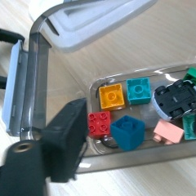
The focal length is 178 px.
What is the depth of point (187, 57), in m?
0.294
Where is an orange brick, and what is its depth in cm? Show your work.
Position in the image: (112, 96)
Edge pixels: (98, 100), (123, 95)
Span in pixels = √((123 − 98)² + (100 − 95)²) = 25 px
Actual span ≈ 3.6 cm
Depth = focal length × actual span ÷ span in pixels = 178 × 3.6 ÷ 25 = 25.6 cm
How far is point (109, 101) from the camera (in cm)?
25.1
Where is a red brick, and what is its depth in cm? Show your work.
Position in the image: (99, 123)
Edge pixels: (99, 112), (99, 137)
Span in pixels = 137 − 112 = 25 px
Actual span ≈ 3.4 cm
Depth = focal length × actual span ÷ span in pixels = 178 × 3.4 ÷ 25 = 24.2 cm
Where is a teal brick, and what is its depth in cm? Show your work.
Position in the image: (138, 90)
Edge pixels: (138, 78), (139, 104)
Span in pixels = √((139 − 138)² + (104 − 78)²) = 26 px
Actual span ≈ 3.6 cm
Depth = focal length × actual span ÷ span in pixels = 178 × 3.6 ÷ 26 = 24.6 cm
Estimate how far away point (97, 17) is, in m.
0.333
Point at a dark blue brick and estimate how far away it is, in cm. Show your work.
Position in the image: (128, 131)
Edge pixels: (116, 140), (144, 122)
Span in pixels = √((144 − 116)² + (140 − 122)²) = 33 px
Actual span ≈ 4.2 cm
Depth = focal length × actual span ÷ span in pixels = 178 × 4.2 ÷ 33 = 22.7 cm
